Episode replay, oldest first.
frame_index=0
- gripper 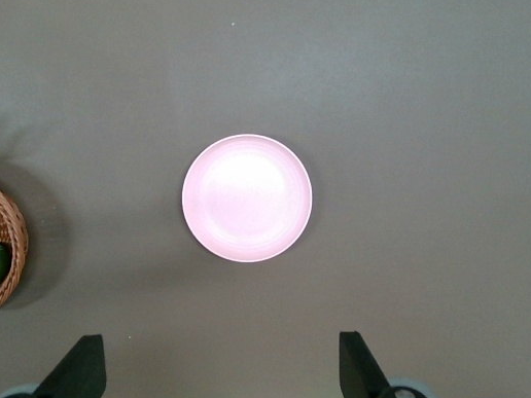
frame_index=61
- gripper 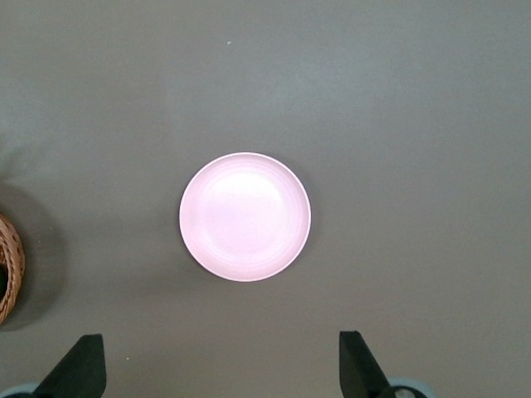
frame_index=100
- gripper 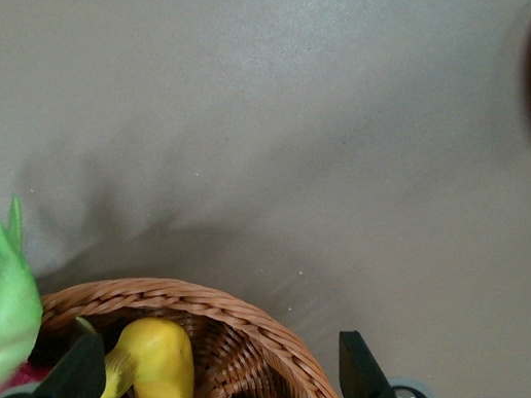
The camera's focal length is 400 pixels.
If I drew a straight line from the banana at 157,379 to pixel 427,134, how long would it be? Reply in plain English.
I'd say 24.0 cm.
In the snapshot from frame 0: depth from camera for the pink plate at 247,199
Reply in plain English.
Maybe 61.9 cm.
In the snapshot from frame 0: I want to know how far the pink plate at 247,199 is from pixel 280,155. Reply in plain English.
I'd say 8.4 cm.
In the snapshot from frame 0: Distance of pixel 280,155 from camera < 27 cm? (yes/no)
No
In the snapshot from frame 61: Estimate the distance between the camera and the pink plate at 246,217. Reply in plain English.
I'd estimate 61.4 cm.
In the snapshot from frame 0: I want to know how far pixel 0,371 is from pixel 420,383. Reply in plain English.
Just about 71.5 cm.
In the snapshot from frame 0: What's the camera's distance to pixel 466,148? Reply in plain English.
Its depth is about 63.4 cm.
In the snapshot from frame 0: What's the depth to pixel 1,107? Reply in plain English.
The camera is 58.0 cm from pixel 1,107.
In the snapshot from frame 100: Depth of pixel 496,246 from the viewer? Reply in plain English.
The depth is 31.4 cm.
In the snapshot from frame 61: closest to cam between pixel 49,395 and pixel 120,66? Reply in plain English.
Pixel 49,395, by the look of it.
